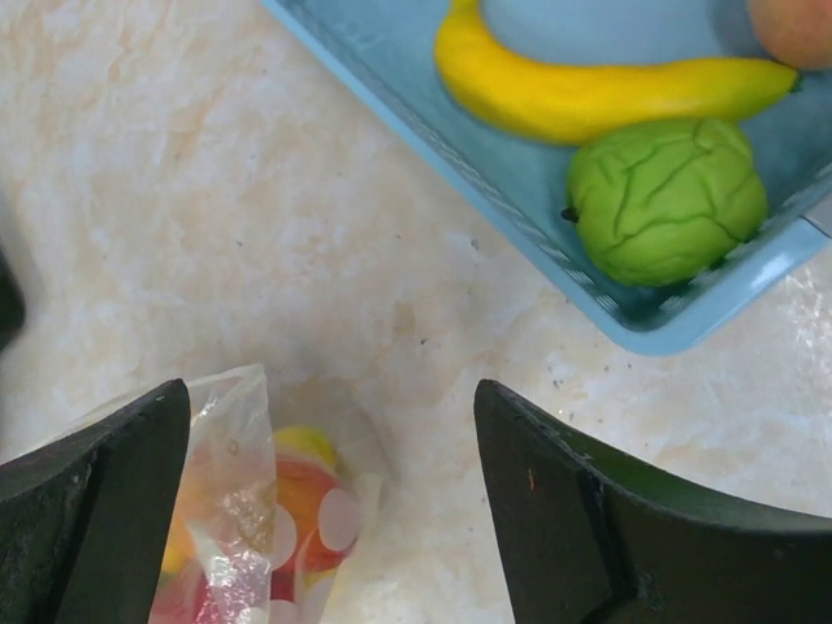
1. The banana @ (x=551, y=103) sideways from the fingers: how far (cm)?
Probably 9.3 centimeters right.
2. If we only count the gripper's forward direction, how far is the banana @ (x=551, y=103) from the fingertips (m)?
Approximately 0.147 meters.
